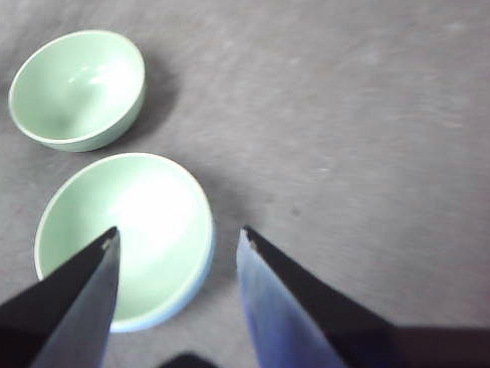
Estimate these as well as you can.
Lining my fingers up with the top bowl located at (77, 90) takes a sideways move of 0.111 metres left.
The axial distance from the jaws to the top bowl located at (77, 90) is 0.369 metres.
